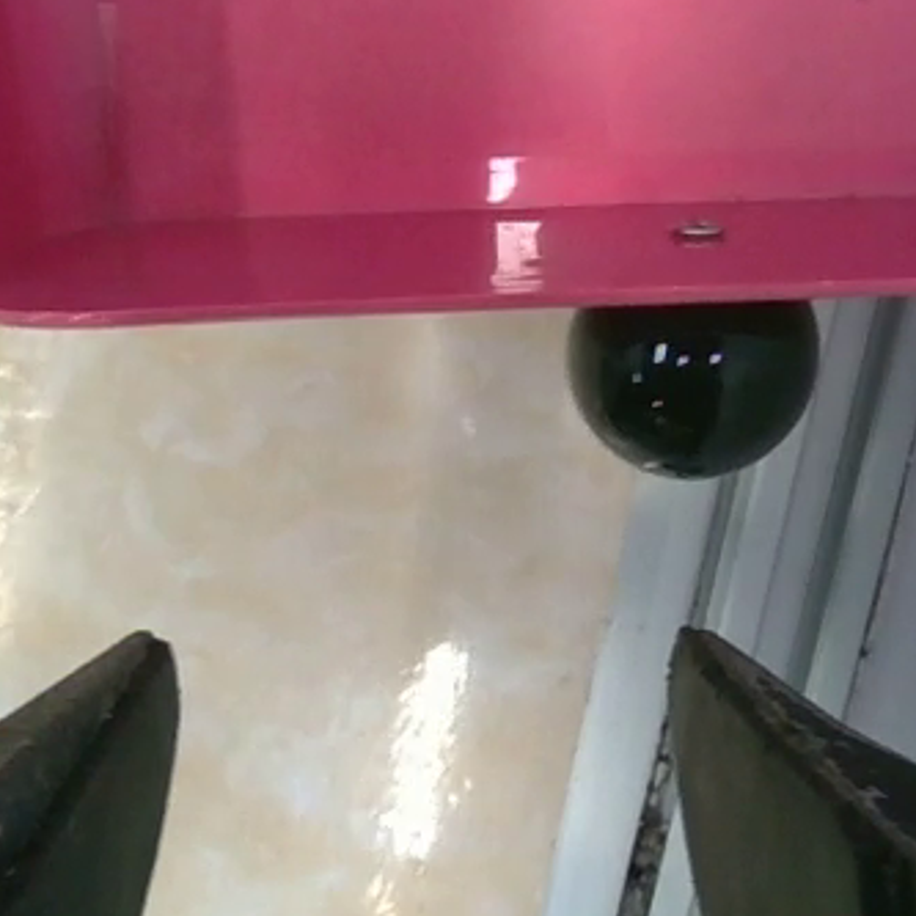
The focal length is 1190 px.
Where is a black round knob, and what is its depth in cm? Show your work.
Position in the image: (691, 378)
Opposite edges: (577, 395), (813, 387)
Apparent size = √((813 - 577)² + (395 - 387)²) = 236 px
True size ≈ 2.8 cm
Depth = focal length · true size / apparent size = 1190 · 2.8 / 236 = 14.1 cm
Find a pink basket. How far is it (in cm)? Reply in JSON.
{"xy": [320, 70], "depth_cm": 14.5}
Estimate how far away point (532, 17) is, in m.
0.145
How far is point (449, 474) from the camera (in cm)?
25.9
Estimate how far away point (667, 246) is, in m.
0.135
